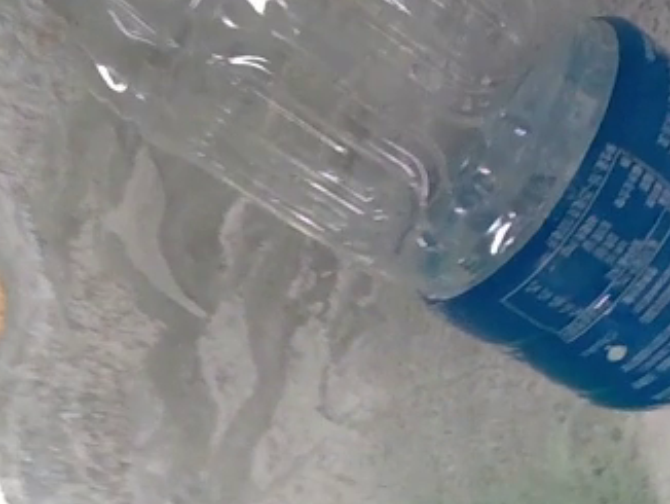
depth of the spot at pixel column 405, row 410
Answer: ~19 cm
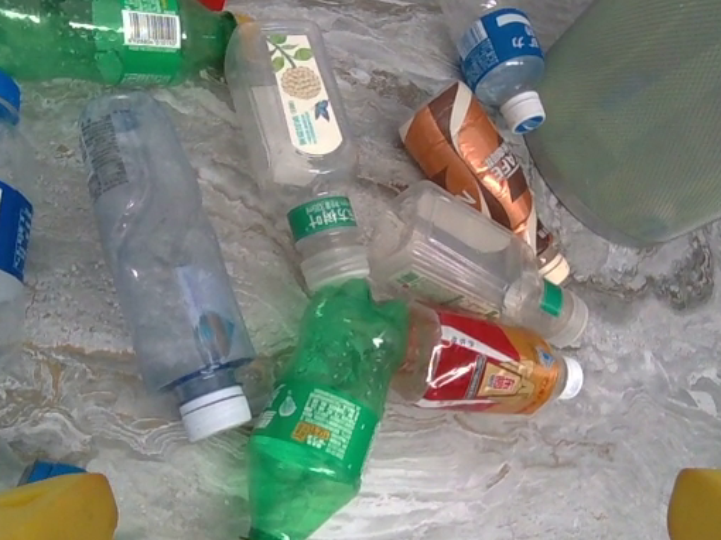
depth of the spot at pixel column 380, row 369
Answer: ~29 cm
